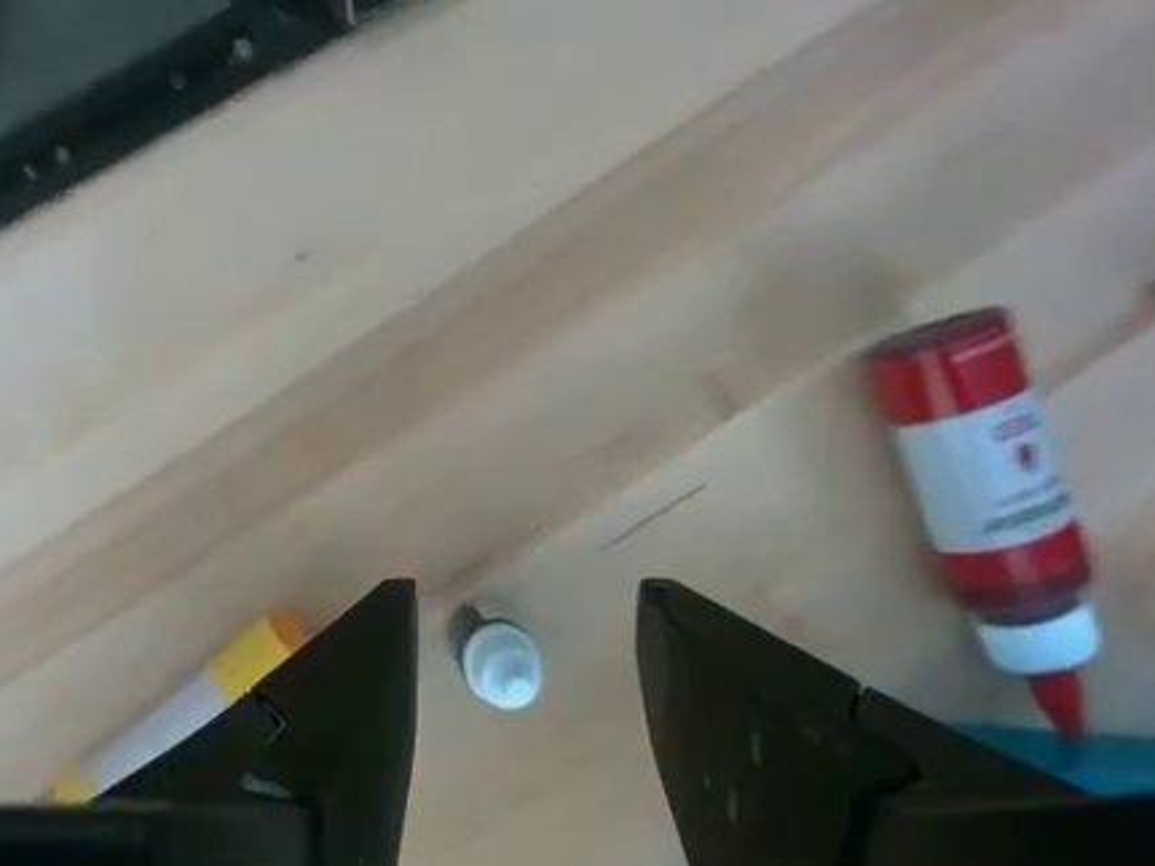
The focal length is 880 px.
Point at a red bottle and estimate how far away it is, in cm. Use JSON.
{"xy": [958, 398], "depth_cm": 21.7}
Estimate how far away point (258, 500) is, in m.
0.23
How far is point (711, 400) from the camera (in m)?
0.24
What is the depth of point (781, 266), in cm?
24.3
